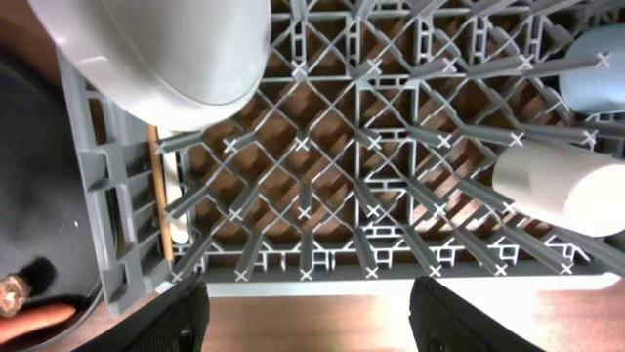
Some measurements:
Q: Please tell me if, in the camera image, the end effector must shift up or down to be aimed at the carrot.
A: down
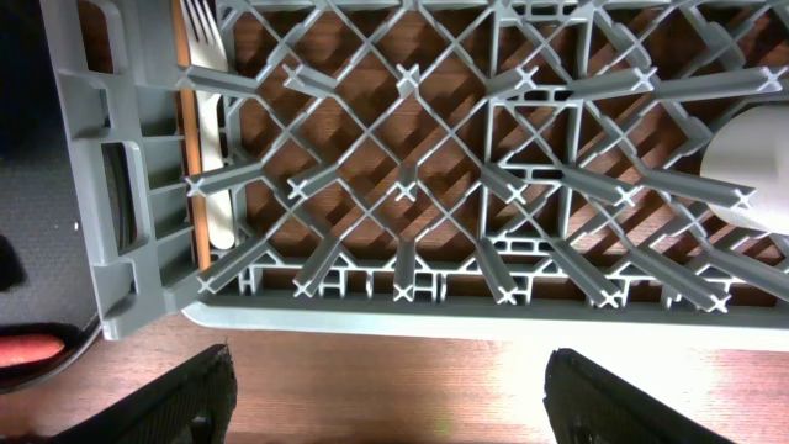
Q: Please tell me if, in the camera image, the end effector must shift up or down to be aimed at the fork.
A: up
